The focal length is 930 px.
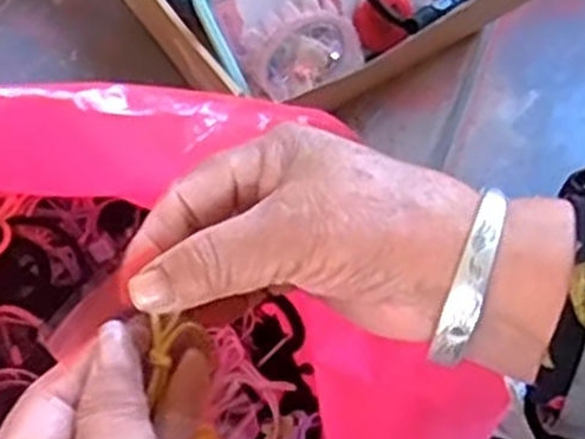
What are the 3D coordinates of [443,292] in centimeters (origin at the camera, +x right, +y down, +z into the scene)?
(4.8, 2.3, 29.6)

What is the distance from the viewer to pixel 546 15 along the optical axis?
1.04 m

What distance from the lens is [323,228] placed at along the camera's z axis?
0.950 ft

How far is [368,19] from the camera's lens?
28.73 inches

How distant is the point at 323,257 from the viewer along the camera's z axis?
0.29m

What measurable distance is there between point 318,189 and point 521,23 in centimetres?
80.3

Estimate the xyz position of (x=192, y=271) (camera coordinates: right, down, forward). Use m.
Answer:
(-0.032, 0.016, 0.296)

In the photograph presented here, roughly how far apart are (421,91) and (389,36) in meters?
0.07

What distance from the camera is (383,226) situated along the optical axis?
290mm

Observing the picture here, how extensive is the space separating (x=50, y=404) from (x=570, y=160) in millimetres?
795

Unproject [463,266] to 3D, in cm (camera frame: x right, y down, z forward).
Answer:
(5.4, 1.5, 29.2)

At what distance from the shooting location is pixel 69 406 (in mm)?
301

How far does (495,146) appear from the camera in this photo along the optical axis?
986 mm

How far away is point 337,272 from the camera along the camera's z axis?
0.969ft

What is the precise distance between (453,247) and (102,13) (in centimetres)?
60.2

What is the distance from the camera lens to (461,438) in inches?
17.36
